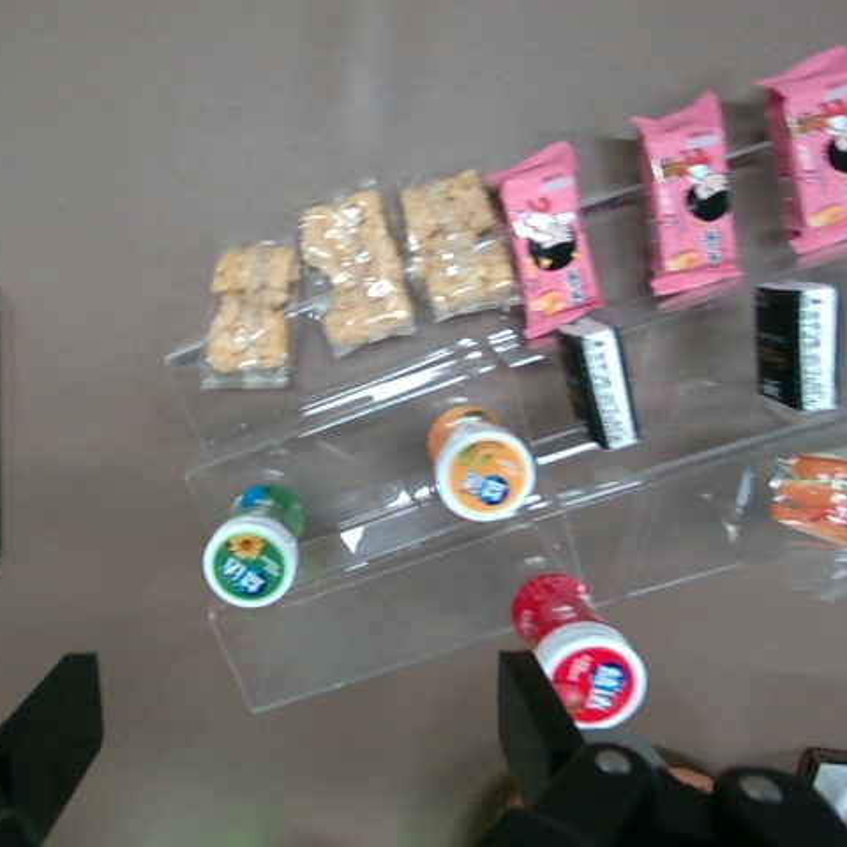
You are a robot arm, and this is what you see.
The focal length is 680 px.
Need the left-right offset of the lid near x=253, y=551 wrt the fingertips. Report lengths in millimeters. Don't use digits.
left forty-eight millimetres
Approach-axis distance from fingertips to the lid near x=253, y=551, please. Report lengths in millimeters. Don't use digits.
two hundred forty-six millimetres
